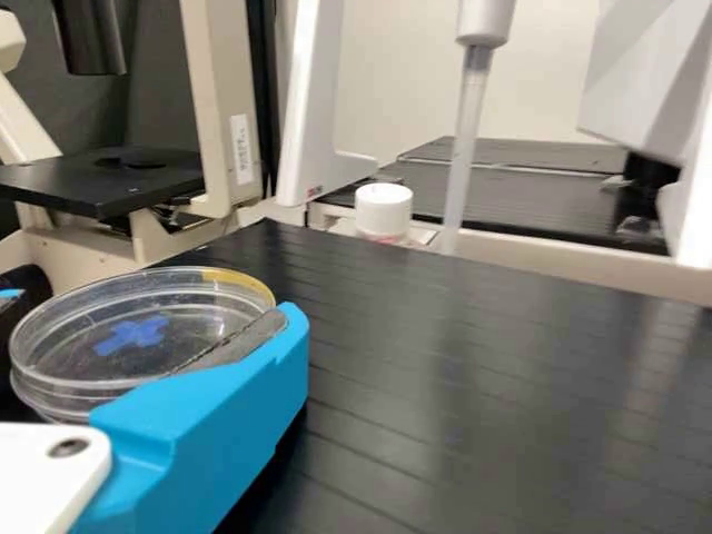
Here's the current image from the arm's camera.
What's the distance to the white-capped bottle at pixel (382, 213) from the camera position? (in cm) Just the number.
35.7
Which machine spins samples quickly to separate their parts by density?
A centrifuge.
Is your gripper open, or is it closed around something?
It's closed around a clear round dish, with the jaws held apart by the dish.
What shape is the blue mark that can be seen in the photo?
The blue mark is shaped like a cross.
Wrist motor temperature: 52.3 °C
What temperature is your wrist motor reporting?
The wrist motor is reporting 52.3 °C.
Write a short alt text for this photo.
A blue-jawed robot gripper holds a clear dish over a black surface in a lab, with other equipment behind it.
